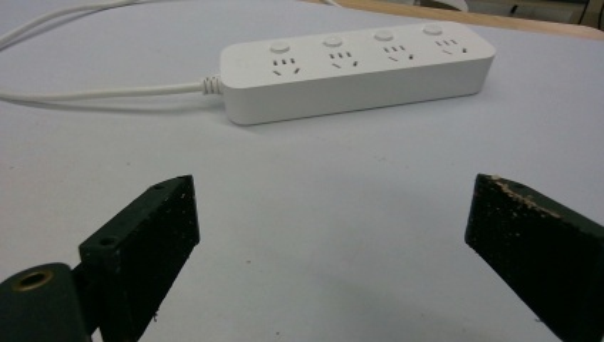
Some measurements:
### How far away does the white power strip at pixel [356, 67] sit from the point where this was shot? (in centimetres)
Around 21.3 centimetres.

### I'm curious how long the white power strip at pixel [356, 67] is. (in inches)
Roughly 8.5 inches.

